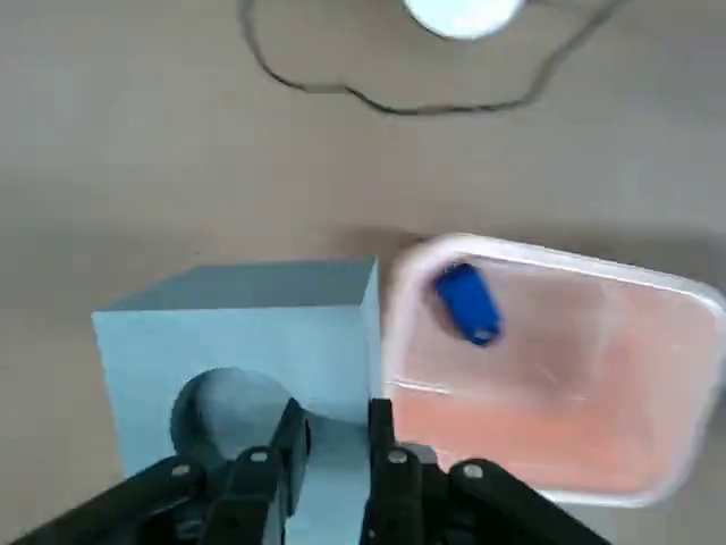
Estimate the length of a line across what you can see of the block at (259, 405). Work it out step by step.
Physical size: about 8.9 cm
Opposite edges: (113, 412), (367, 400)
Size in pixels = sqrt((367 - 113)^2 + (412 - 400)^2) = 254 px
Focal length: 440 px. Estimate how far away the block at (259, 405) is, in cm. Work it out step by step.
Depth = focal length * physical size / size in pixels = 440 * 8.9 / 254 = 15.4 cm
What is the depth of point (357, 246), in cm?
49.5
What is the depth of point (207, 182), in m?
0.463
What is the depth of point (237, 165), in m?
0.463
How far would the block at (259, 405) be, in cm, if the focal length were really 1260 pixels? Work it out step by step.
Depth = focal length * physical size / size in pixels = 1260 * 8.9 / 254 = 44.1 cm
